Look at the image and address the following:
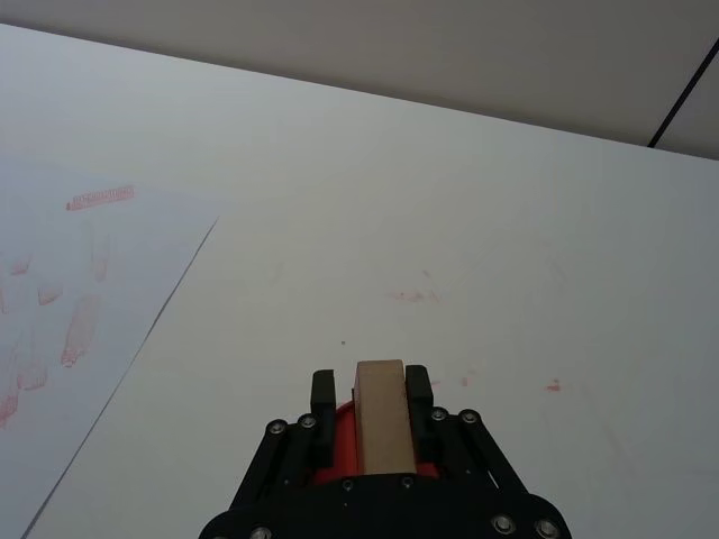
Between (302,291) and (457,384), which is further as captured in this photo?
(302,291)

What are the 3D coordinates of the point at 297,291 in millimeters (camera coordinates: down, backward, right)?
(12, -248, -34)

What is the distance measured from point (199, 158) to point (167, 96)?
8.3cm

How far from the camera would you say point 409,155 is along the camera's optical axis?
32.1 cm

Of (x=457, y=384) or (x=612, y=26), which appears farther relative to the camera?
(x=612, y=26)

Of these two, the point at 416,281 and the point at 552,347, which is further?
the point at 416,281

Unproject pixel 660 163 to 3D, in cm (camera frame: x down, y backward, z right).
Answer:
(-7.8, -32.2, 22.2)

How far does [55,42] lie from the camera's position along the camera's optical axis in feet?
1.27

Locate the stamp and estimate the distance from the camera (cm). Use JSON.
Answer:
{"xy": [379, 412], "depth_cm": 15.0}

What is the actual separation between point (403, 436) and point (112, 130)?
1.022ft

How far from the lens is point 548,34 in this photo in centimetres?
29.8

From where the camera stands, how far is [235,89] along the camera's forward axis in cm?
35.9

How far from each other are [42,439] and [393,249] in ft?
0.65

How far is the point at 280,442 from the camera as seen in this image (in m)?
0.14

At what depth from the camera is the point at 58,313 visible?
0.763 ft

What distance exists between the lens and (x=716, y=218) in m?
0.29

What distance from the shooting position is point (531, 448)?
0.20 m

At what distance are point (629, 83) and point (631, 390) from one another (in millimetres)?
218
